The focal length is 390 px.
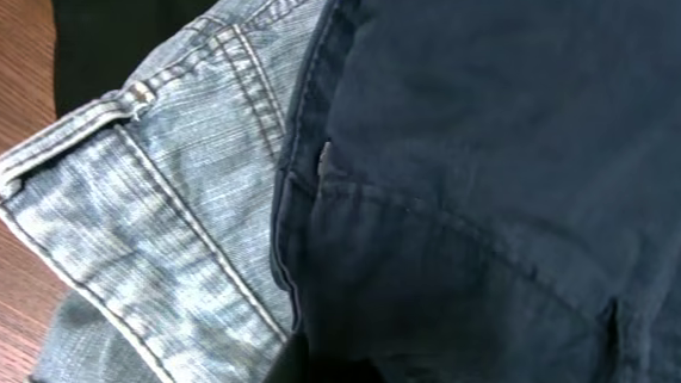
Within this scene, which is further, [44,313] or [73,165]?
[44,313]

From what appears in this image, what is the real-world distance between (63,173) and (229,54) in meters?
0.079

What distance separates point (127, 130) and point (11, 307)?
110mm

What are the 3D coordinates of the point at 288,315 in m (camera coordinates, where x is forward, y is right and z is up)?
(0.160, -0.022, -0.052)

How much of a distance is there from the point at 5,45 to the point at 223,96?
0.417 ft

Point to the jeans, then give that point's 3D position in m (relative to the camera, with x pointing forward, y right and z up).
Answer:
(150, 224), at (0.149, -0.074, -0.013)

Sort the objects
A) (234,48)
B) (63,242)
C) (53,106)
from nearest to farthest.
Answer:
(63,242)
(234,48)
(53,106)

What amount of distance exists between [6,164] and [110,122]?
3.5cm

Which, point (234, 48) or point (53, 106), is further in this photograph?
point (53, 106)

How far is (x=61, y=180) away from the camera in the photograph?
5.32 inches

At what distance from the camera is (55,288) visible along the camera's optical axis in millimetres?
179

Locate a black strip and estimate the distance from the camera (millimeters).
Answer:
(115, 34), 185 millimeters

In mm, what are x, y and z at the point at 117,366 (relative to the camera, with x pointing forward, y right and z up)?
(147, -88, -69)

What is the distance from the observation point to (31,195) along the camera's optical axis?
131 mm

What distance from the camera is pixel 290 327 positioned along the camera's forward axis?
0.523 feet

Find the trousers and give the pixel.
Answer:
(507,187)

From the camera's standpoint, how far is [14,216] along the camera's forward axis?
0.424ft

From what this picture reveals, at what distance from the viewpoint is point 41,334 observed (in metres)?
0.175

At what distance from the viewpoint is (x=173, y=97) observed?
156 mm

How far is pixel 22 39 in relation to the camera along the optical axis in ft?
0.629
